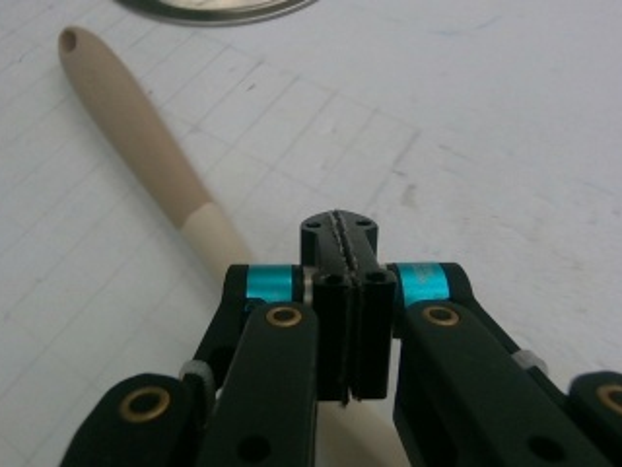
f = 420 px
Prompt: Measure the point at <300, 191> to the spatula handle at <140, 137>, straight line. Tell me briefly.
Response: Looks like 6.4 centimeters.

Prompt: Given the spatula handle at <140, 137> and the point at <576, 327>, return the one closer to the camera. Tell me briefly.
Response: The point at <576, 327> sits closer.

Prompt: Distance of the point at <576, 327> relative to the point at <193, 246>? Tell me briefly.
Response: The distance is about 12.5 centimeters.

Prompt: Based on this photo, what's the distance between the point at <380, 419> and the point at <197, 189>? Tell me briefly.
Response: It comes to 9.6 centimeters.

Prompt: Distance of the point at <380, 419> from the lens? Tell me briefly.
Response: Maybe 10.0 centimeters.

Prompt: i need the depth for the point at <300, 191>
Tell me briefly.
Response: The depth is 15.7 centimeters.

